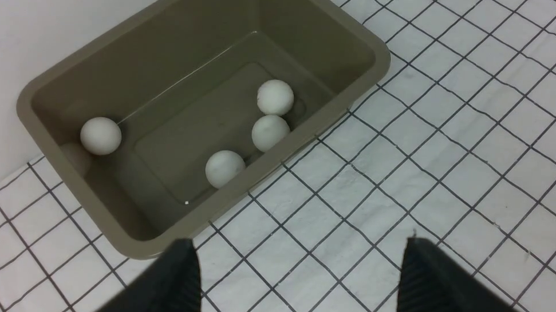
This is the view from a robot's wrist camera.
Seen from the camera, the point at <413, 180> lies at a depth of 51.7 centimeters.
Seen from the camera, the box near <176, 25> lies at a depth of 55.3 centimeters.
Seen from the camera, the point at <91, 205> lies at a depth of 43.3 centimeters.
